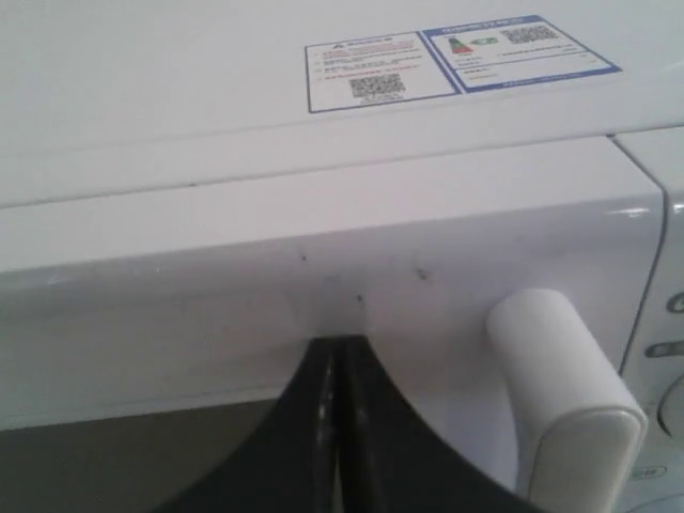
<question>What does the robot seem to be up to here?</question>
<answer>Probably reaching for the white appliance's front</answer>
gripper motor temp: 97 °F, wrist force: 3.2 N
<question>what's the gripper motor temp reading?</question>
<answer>The gripper motor temperature reads 97 °F.</answer>
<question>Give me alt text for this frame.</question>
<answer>A dark gripper points at the front of a glossy white appliance with printed QR-code labels on top.</answer>
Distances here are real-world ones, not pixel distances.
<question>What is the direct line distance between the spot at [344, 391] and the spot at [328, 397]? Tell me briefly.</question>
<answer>My estimate is 0.6 cm.</answer>
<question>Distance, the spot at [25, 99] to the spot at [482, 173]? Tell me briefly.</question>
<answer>About 17.0 cm, straight-line.</answer>
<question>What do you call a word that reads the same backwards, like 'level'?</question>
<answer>A palindrome</answer>
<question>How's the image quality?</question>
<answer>Soft and a bit blurry, with dim lighting</answer>
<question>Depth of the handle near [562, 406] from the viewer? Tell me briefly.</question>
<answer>Roughly 9.4 cm from the viewpoint.</answer>
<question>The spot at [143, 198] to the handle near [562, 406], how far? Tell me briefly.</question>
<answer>They're about 10.2 cm apart.</answer>
